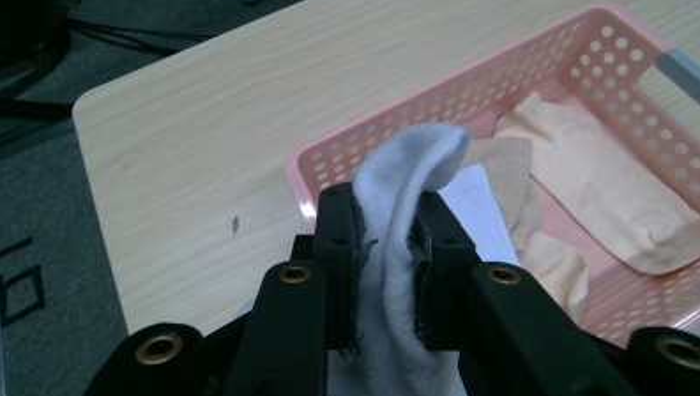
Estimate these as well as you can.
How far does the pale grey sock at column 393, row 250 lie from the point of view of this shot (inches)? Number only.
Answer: 3.5
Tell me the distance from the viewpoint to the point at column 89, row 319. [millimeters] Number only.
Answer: 975
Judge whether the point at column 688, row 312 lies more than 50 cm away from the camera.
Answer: No
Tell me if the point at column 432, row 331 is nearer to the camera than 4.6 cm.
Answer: No
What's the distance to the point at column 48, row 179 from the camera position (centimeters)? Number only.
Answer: 114.3
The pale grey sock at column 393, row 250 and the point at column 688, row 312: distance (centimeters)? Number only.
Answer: 22.8
